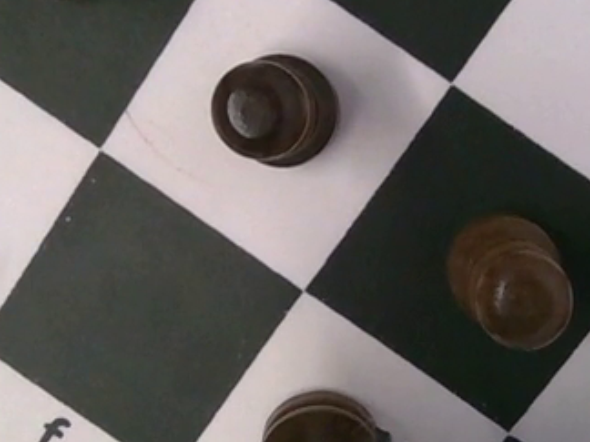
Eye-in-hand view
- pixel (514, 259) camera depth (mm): 88
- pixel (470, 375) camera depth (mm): 116
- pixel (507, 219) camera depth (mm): 107
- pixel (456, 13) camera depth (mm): 109
